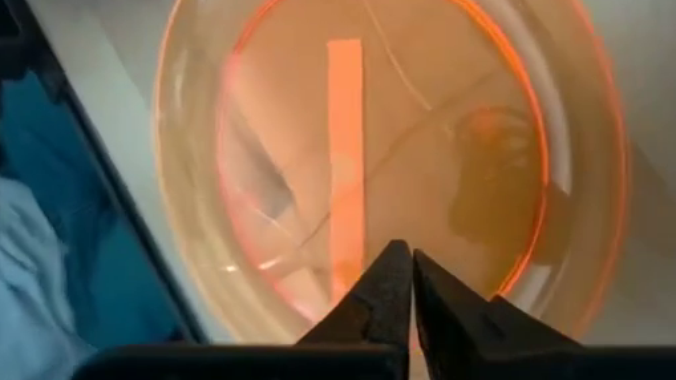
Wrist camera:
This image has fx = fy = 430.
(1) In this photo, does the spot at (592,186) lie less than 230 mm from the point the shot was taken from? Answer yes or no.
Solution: yes
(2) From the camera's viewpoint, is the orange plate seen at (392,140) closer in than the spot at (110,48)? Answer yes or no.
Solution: yes
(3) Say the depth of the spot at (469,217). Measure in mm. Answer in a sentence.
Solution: It's roughly 117 mm from the lens.
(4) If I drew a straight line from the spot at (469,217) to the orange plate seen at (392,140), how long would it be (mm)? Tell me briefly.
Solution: 31 mm
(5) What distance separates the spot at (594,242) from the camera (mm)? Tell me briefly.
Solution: Around 100 mm.
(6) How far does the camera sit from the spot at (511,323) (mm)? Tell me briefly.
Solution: Estimated at 63 mm.
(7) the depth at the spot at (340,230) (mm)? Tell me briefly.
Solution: Around 141 mm.
